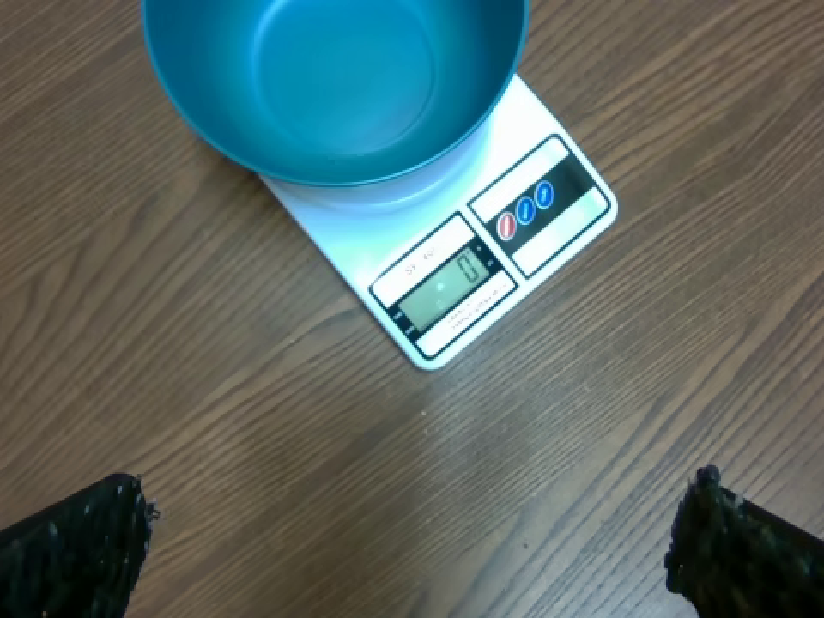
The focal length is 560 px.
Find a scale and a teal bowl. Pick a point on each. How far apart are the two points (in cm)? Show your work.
Scale: at (443, 239), depth: about 31.4 cm
Teal bowl: at (333, 88), depth: about 29.9 cm
Offset across the image: about 9.9 cm
Depth offset = 31.4 - 29.9 = 1.5 cm
Straight-line distance = sqrt(offset across the image^2 + depth offset^2) = sqrt(9.9^2 + 1.5^2) = 10.0 cm
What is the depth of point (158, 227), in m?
0.331
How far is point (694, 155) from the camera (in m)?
0.345
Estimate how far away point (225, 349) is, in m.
0.326
